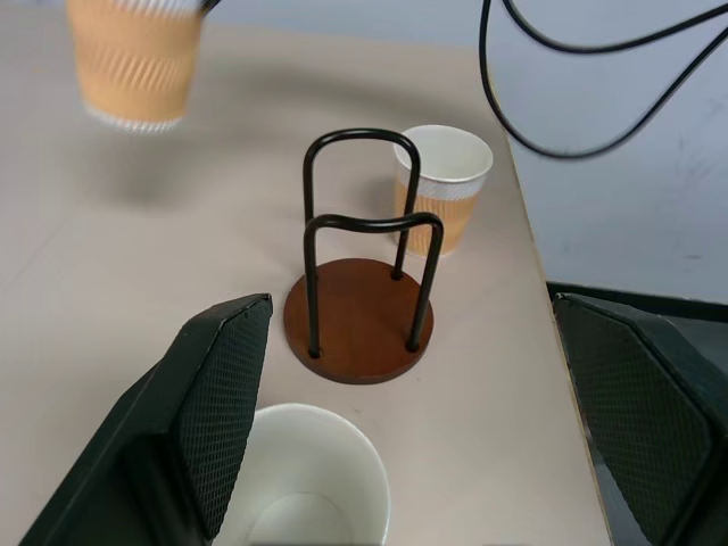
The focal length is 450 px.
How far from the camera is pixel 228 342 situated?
3.01 inches

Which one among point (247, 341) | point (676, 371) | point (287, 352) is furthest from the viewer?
point (287, 352)

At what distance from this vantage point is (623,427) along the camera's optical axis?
7.6cm

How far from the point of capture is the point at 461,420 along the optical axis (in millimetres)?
278

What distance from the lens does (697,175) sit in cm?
87.7

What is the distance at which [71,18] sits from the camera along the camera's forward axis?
22.7cm

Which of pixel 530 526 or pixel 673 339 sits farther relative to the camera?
pixel 530 526

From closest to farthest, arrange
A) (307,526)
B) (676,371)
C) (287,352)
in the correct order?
(676,371)
(307,526)
(287,352)

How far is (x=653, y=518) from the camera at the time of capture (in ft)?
0.23

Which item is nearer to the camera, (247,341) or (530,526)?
(247,341)

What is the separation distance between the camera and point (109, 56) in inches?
9.08

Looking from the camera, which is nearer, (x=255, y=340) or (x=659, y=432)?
(x=659, y=432)

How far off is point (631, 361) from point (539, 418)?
9.12 inches

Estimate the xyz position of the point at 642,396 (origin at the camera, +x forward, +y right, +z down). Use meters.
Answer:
(0.071, 0.044, 0.019)

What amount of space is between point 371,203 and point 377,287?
0.335 feet

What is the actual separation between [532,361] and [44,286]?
354 mm

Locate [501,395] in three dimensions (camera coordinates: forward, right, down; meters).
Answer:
(0.290, 0.088, 0.078)

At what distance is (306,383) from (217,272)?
0.381 feet

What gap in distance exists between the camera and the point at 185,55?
24.5 centimetres

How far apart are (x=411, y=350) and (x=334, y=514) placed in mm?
109

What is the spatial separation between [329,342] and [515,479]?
0.456 feet

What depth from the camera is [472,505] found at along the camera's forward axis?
0.25 m

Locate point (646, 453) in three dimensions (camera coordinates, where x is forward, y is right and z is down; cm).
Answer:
(7.0, 4.4, 2.8)
